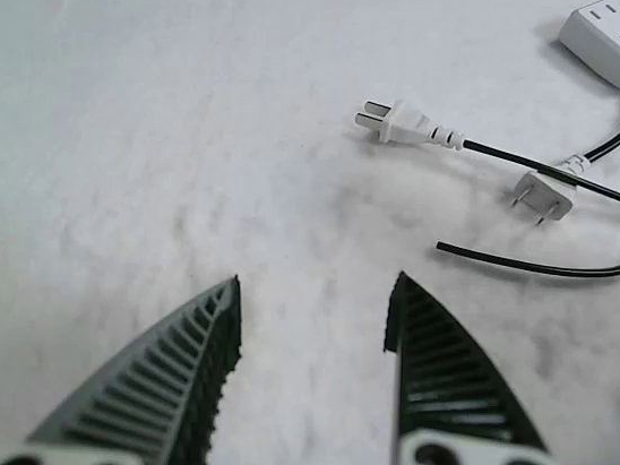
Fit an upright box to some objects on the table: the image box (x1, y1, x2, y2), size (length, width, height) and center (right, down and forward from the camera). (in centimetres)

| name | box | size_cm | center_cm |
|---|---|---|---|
| white power plug | [355, 101, 465, 150] | [5.0, 1.8, 1.7] | [4.7, -4.8, 25.1] |

